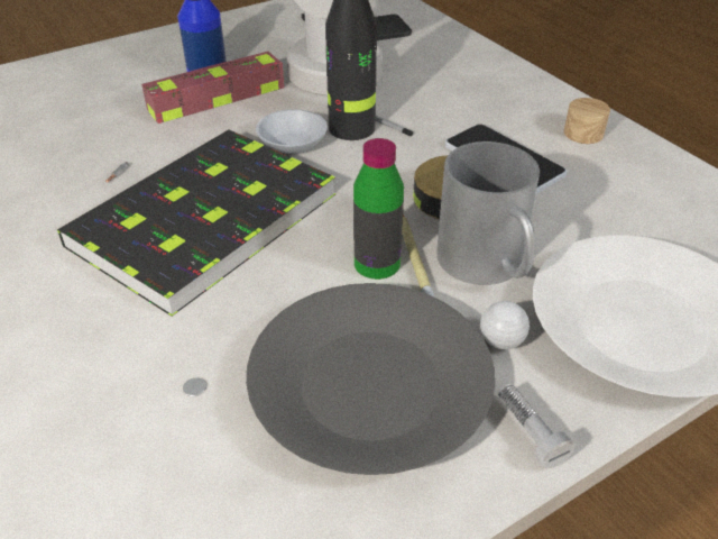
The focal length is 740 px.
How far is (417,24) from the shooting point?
1185mm

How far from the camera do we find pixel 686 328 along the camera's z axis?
67.8 centimetres

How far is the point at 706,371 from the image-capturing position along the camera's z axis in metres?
0.633

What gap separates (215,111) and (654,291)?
59.0 cm

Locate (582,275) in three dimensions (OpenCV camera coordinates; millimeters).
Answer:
(219, 6, 724)

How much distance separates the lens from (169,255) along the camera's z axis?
725mm

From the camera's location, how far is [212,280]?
72.5 centimetres

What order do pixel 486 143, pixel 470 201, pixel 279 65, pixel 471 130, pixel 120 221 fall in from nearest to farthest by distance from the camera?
pixel 470 201, pixel 486 143, pixel 120 221, pixel 471 130, pixel 279 65

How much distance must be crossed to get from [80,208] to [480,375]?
1.592 ft

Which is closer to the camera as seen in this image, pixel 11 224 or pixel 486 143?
pixel 486 143

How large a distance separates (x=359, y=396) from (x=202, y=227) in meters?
0.259

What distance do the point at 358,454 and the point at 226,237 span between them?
0.282 metres

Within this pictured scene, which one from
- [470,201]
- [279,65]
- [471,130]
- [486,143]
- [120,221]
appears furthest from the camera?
[279,65]

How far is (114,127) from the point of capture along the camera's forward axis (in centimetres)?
95.0

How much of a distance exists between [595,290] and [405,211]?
0.220m

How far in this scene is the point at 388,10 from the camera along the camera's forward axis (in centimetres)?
122.5

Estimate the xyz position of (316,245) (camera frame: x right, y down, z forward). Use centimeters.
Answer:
(-4.4, -2.5, 77.4)

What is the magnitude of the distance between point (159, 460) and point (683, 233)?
57.5cm

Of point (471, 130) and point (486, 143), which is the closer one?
point (486, 143)

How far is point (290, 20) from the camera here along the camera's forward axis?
119.6cm

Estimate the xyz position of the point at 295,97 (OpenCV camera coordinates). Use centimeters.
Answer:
(-8.6, -23.5, 100.9)

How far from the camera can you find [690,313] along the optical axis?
692 mm
